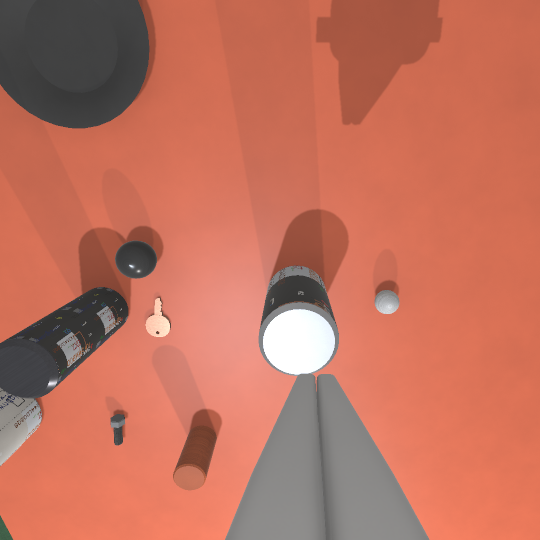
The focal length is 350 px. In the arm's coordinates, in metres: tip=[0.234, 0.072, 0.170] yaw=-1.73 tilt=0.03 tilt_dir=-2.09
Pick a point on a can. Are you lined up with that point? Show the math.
Can: pixel (297, 323)
Going straight down, the gripper lands at: (299, 254)
Gap right in the picture: about -0.006 m
Gap up in the picture: about -0.027 m
Picture right, in the arm's axes = (cos(yaw), sin(yaw)) = (cos(-1.73), sin(-1.73)) = (-0.159, -0.987)
Picture up, in the arm's axes = (-sin(yaw), cos(yaw)) = (0.987, -0.159)
Move = gap right * picture right + gap up * picture up = -0.006 * (-0.159, -0.987) + (-0.027) * (0.987, -0.159) = (-0.026, 0.010) m
Goal = tip + move = (0.234, 0.072) + (-0.026, 0.010) = (0.208, 0.082) m
Length of the move = sqrt((-0.026)^2 + 0.010^2) = 0.028 m
Lined up (within 0.02 m)? 0.028 >= 0.02, so no
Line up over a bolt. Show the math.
Bolt: pixel (118, 428)
Going straight down, the gripper lands at: (299, 254)
Gap right in the picture: about -0.221 m
Gap up in the picture: about -0.218 m
Picture right, in the arm's axes = (cos(yaw), sin(yaw)) = (cos(-1.73), sin(-1.73)) = (-0.159, -0.987)
Picture up, in the arm's axes = (-sin(yaw), cos(yaw)) = (0.987, -0.159)
Move = gap right * picture right + gap up * picture up = -0.221 * (-0.159, -0.987) + (-0.218) * (0.987, -0.159) = (-0.180, 0.253) m
Goal = tip + move = (0.234, 0.072) + (-0.180, 0.253) = (0.054, 0.325) m
Length of the move = sqrt((-0.180)^2 + 0.253^2) = 0.310 m
Already lined up (within 0.02 m)? 0.310 >= 0.02, so no
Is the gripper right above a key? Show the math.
Key: pixel (158, 321)
Going straight down, the gripper lands at: (299, 254)
Gap right in the picture: about -0.162 m
Gap up in the picture: about -0.079 m
Picture right, in the arm's axes = (cos(yaw), sin(yaw)) = (cos(-1.73), sin(-1.73)) = (-0.159, -0.987)
Picture up, in the arm's axes = (-sin(yaw), cos(yaw)) = (0.987, -0.159)
Move = gap right * picture right + gap up * picture up = -0.162 * (-0.159, -0.987) + (-0.079) * (0.987, -0.159) = (-0.052, 0.172) m
Goal = tip + move = (0.234, 0.072) + (-0.052, 0.172) = (0.182, 0.244) m
Length of the move = sqrt((-0.052)^2 + 0.172^2) = 0.180 m
Lined up (within 0.02 m)? 0.180 >= 0.02, so no
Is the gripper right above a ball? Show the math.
Ball: pixel (386, 302)
Going straight down, the gripper lands at: (299, 254)
Gap right in the picture: about 0.092 m
Gap up in the picture: about -0.046 m
Picture right, in the arm's axes = (cos(yaw), sin(yaw)) = (cos(-1.73), sin(-1.73)) = (-0.159, -0.987)
Picture up, in the arm's axes = (-sin(yaw), cos(yaw)) = (0.987, -0.159)
Move = gap right * picture right + gap up * picture up = 0.092 * (-0.159, -0.987) + (-0.046) * (0.987, -0.159) = (-0.060, -0.083) m
Goal = tip + move = (0.234, 0.072) + (-0.060, -0.083) = (0.174, -0.011) m
Length of the move = sqrt((-0.060)^2 + (-0.083)^2) = 0.102 m
Lined up (within 0.02 m)? 0.102 >= 0.02, so no
